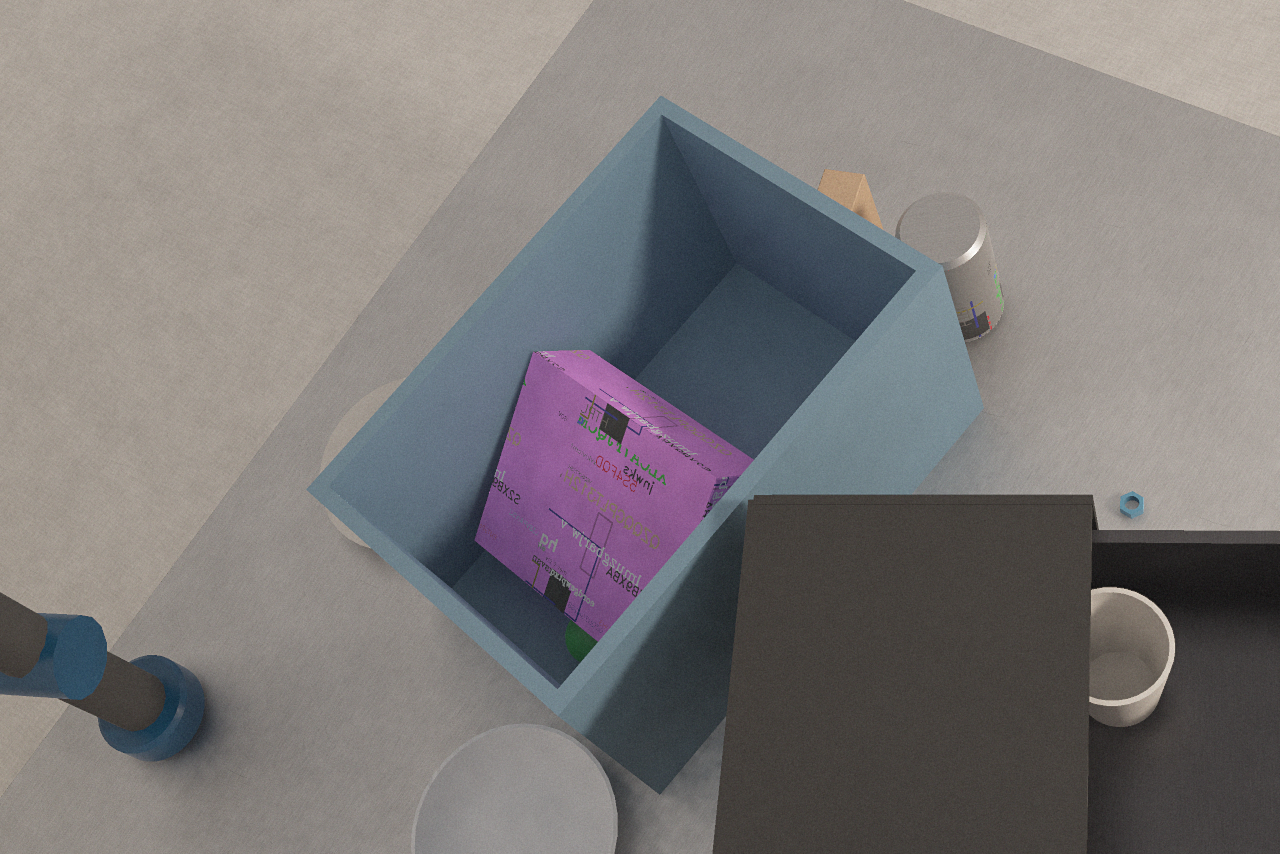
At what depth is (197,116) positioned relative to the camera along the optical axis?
8.647 feet

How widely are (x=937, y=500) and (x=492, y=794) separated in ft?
1.480

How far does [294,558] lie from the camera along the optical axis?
55.91 inches

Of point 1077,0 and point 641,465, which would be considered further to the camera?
point 1077,0

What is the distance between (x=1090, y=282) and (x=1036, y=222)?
0.070m

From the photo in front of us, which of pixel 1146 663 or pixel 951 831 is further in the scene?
pixel 1146 663

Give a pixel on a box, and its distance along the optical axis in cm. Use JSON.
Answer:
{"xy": [598, 486], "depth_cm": 122.0}

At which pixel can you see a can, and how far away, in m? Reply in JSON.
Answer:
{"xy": [960, 254], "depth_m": 1.210}

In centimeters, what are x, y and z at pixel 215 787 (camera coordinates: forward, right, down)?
(135.3, -33.9, 28.8)

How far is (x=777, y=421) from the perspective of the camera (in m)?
1.333

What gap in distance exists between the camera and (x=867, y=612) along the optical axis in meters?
1.001

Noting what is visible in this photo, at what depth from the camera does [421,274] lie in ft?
4.935

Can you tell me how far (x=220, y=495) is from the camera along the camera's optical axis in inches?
91.39

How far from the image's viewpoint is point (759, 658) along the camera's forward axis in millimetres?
1010

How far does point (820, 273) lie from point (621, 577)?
0.271 meters

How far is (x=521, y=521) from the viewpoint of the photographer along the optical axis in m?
1.278

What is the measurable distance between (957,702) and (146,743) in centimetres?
69.8

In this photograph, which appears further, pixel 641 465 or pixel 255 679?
pixel 255 679

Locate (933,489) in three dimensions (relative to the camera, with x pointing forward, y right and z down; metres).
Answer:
(1.274, 0.221, 0.047)
